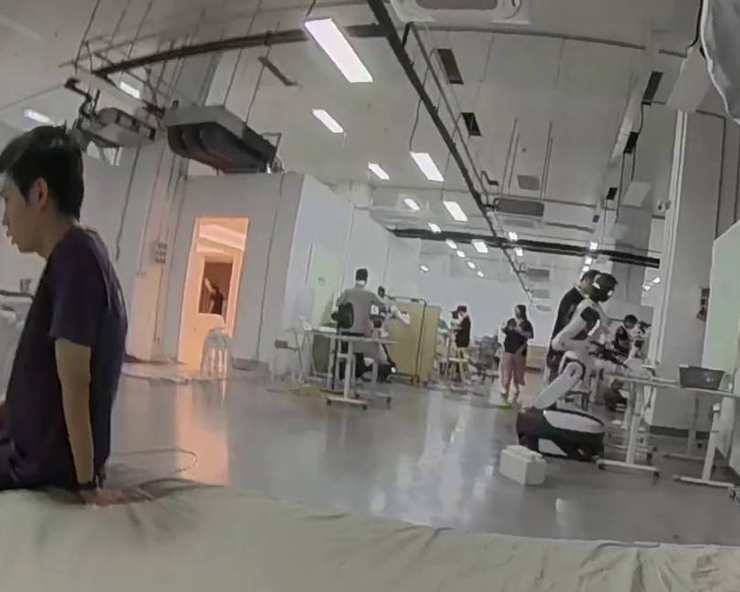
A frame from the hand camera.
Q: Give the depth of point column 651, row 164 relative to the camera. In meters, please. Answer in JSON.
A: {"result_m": 6.293}
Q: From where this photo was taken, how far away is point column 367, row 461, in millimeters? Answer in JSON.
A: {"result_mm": 3415}
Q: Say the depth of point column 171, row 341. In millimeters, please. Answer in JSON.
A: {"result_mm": 7611}
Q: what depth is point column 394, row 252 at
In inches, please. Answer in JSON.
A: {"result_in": 300.8}
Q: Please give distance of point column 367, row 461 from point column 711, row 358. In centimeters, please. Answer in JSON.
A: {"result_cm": 286.4}
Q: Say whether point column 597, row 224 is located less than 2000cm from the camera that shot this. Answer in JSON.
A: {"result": true}
